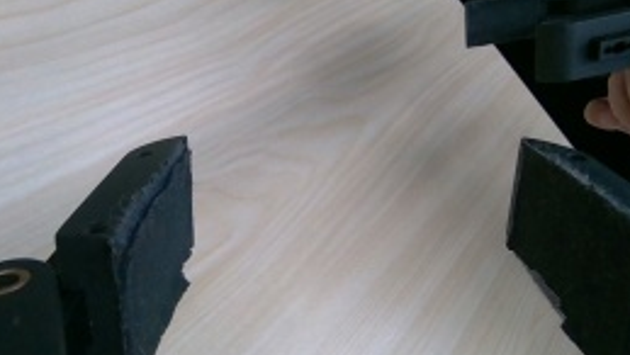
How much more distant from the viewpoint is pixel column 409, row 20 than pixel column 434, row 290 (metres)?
0.107m
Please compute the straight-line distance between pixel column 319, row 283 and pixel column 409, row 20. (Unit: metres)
0.242m
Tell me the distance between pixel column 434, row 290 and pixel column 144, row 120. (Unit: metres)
0.184m
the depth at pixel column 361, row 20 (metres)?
0.376m
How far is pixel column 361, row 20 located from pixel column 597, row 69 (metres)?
0.197m
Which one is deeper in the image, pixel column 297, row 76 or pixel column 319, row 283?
pixel column 297, row 76
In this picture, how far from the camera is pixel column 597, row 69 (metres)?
0.209m
